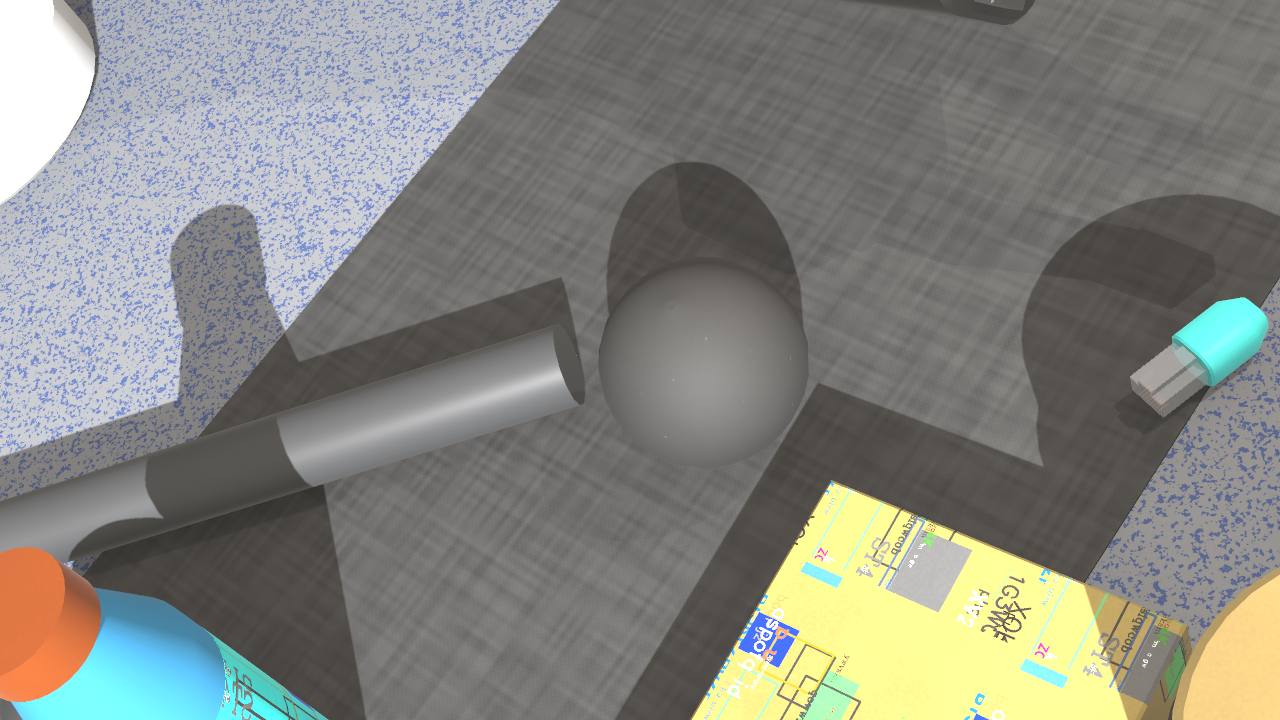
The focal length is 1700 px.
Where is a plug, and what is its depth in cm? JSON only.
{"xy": [1201, 354], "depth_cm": 42.8}
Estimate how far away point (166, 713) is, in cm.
37.6
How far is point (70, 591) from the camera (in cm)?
35.6
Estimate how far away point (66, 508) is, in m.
0.514
